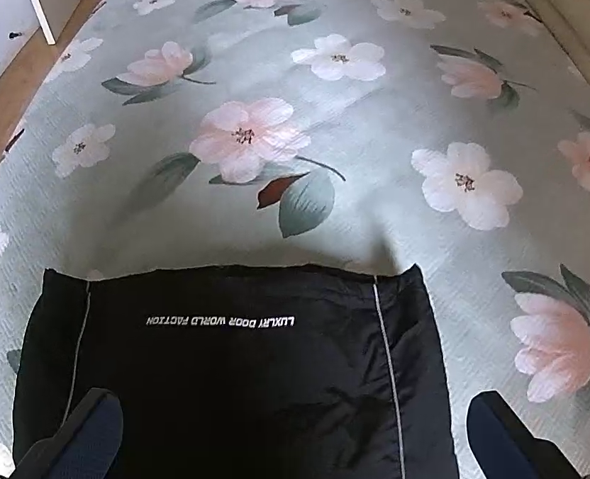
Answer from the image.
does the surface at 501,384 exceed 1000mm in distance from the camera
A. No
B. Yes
A
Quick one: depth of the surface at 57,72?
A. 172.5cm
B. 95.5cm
B
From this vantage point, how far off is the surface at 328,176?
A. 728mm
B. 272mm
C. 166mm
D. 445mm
A
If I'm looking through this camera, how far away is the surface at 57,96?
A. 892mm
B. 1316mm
A
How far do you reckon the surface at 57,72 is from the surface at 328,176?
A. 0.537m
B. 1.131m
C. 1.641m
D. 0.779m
D
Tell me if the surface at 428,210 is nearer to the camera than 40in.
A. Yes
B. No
A
